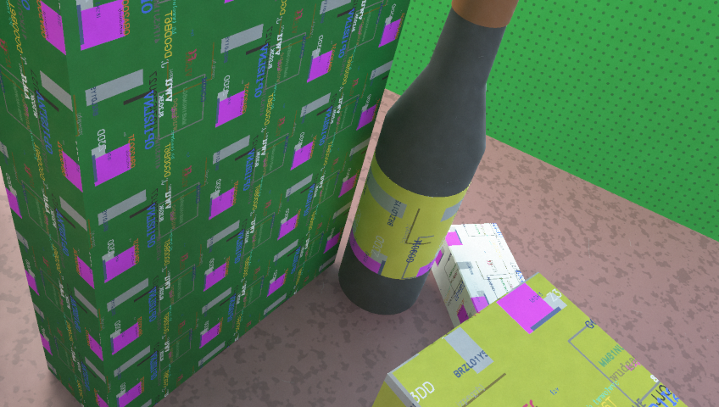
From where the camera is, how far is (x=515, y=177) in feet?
1.897

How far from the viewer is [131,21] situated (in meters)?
0.189

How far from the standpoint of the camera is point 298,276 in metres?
0.420

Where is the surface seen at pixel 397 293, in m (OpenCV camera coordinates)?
(0.025, 0.060, 0.423)

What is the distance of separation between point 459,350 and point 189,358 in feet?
0.708

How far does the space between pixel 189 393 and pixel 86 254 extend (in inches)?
6.24

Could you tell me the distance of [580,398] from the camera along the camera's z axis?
187mm

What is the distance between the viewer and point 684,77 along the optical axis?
56.5 centimetres

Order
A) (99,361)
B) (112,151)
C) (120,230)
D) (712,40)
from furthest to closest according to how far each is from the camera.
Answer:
(712,40), (99,361), (120,230), (112,151)

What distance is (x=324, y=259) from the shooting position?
440mm

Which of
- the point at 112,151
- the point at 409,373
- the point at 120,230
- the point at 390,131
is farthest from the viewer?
the point at 390,131

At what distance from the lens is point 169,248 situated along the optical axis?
27.7 centimetres

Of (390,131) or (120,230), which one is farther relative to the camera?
(390,131)

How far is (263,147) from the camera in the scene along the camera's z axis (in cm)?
29.0

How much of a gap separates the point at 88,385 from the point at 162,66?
0.191 m

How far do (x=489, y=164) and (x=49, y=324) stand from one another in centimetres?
39.4

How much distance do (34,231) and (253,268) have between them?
121 mm

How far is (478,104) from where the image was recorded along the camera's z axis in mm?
336

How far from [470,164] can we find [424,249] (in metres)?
0.070

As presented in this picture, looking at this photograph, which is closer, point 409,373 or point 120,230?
point 409,373

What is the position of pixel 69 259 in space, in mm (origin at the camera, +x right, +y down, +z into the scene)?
(-115, 22, 254)

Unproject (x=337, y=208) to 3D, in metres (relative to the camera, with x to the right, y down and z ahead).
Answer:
(-0.014, 0.003, 0.405)

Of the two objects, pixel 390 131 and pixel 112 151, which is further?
pixel 390 131
